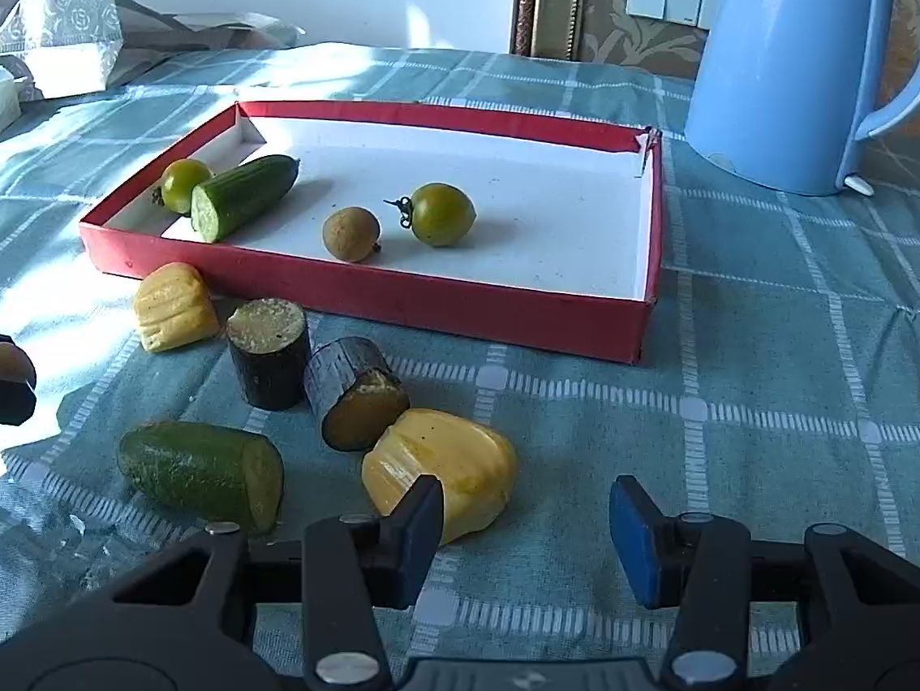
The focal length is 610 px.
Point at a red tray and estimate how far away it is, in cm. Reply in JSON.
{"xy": [403, 295], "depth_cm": 26.1}
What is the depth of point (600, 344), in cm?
26.3
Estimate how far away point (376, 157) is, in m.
0.396
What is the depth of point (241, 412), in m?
0.234
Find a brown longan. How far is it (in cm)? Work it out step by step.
Pixel: (352, 235)
Edges: (322, 235), (380, 235)
Size in the image = 380 − 322 = 58 px
True size ≈ 3.0 cm
Distance from the camera = focal length × true size / size in the image = 610 × 3.0 / 58 = 31.6 cm
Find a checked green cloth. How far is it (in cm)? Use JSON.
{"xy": [857, 373], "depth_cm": 28.1}
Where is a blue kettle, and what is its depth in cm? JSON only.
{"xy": [809, 48], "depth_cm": 37.1}
